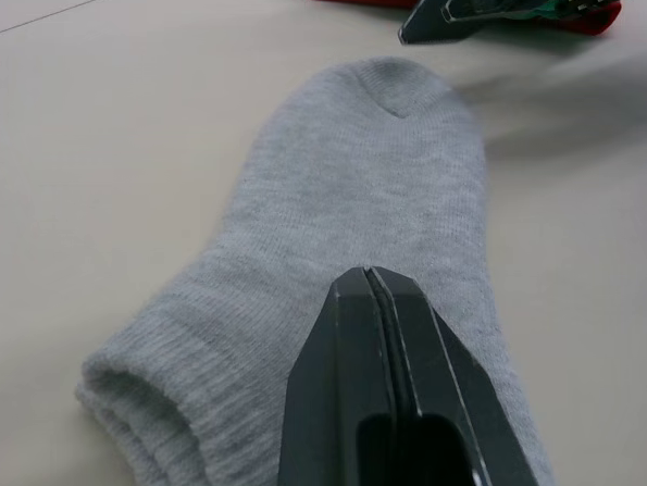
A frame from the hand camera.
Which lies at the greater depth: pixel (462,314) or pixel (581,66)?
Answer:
pixel (581,66)
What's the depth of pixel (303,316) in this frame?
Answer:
about 91 millimeters
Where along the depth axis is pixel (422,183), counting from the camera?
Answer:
about 134 millimeters
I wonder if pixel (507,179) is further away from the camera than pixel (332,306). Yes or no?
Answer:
yes
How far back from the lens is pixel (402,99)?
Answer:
about 173 millimeters
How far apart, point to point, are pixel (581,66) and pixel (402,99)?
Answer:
about 155 millimeters
